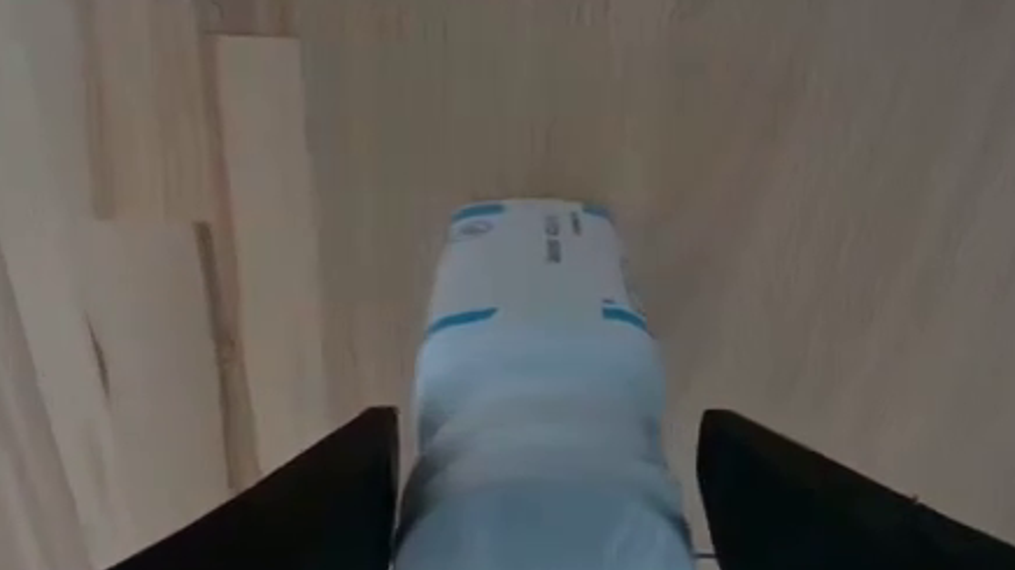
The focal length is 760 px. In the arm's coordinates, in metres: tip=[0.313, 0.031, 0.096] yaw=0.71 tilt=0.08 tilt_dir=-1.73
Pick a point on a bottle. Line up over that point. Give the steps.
Bottle: pixel (536, 464)
Going straight down, the gripper lands at: (563, 450)
Error right in the image ~ -0.004 m
Error up in the image ~ 0.010 m
Image right, in the arm's axes = (cos(yaw), sin(yaw)) = (cos(0.71), sin(0.71)) = (0.758, 0.652)
Image up, in the arm's axes = (-sin(yaw), cos(yaw)) = (-0.652, 0.758)
Move = error right * image right + error up * image up = -0.004 * (0.758, 0.652) + 0.010 * (-0.652, 0.758) = (-0.010, 0.005) m
Goal = tip + move = (0.313, 0.031) + (-0.010, 0.005) = (0.303, 0.036) m
Length of the move = sqrt((-0.010)**2 + 0.005**2) = 0.011 m
Lined up to begin with (within 0.02 m)? 0.011 < 0.02, so yes
